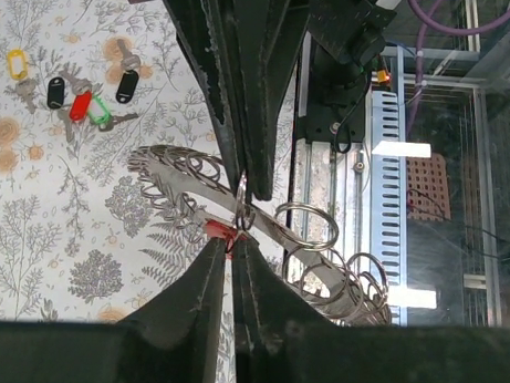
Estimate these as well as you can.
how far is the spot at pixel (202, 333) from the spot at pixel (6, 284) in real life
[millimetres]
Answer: around 498mm
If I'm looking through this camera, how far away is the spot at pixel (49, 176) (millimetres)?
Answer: around 516mm
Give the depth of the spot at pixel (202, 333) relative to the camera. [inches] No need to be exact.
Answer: around 3in
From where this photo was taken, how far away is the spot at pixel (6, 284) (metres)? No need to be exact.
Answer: around 0.48m
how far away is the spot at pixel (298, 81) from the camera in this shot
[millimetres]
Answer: around 557mm
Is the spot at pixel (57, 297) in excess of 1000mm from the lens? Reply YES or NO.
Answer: NO
